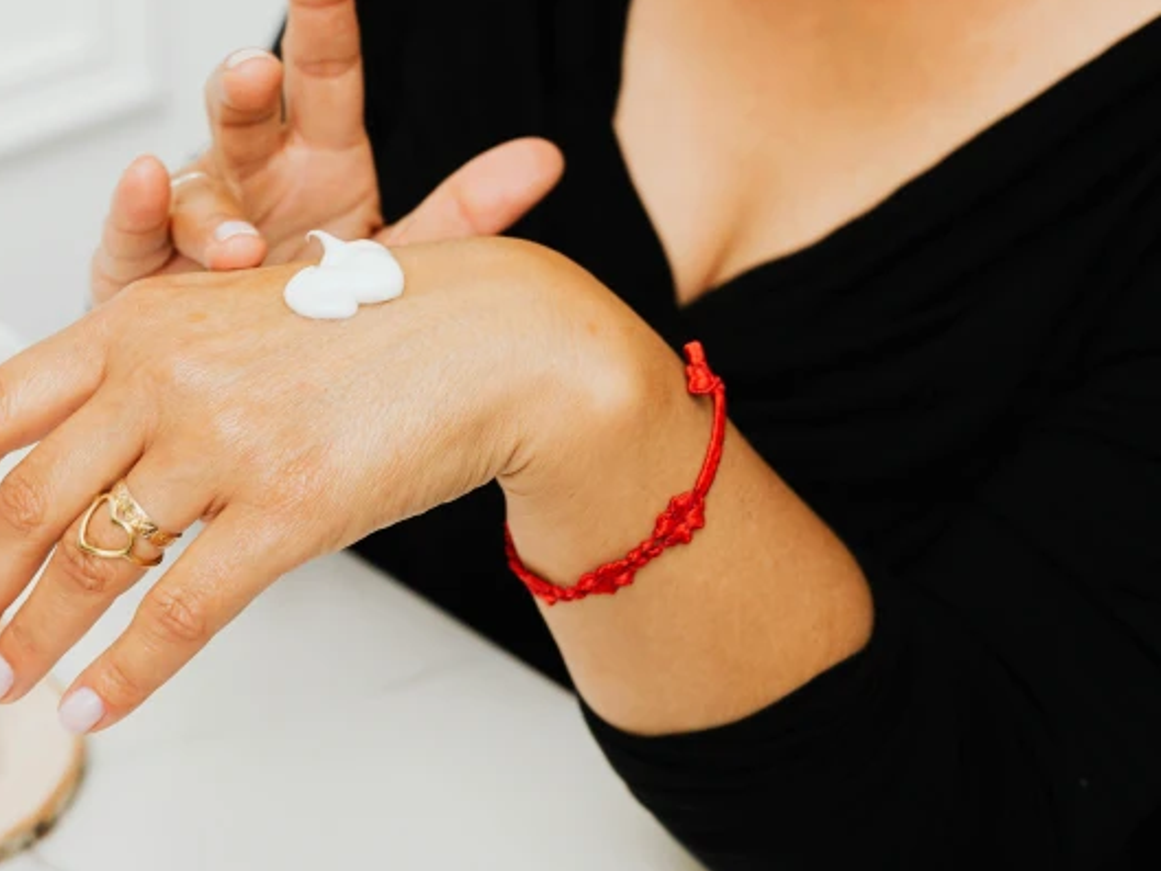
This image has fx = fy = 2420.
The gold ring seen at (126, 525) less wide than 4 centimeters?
Yes.
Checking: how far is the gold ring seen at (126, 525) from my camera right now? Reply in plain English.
I'd say 56.3 centimeters.
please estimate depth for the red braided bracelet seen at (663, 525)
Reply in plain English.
I'd say 60.3 centimeters.
